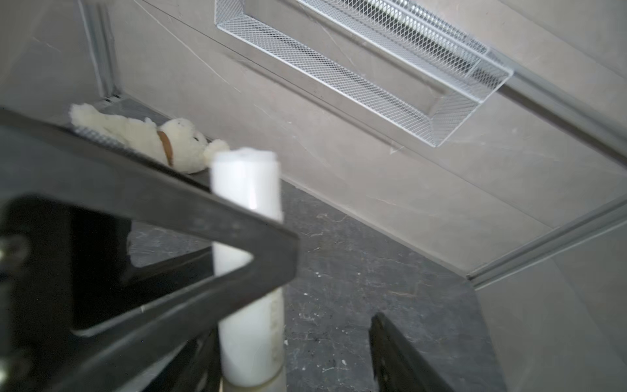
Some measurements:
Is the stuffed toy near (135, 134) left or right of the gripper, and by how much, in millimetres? Left by 291 millimetres.
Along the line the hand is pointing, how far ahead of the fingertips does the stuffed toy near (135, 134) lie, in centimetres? 34.1 centimetres.
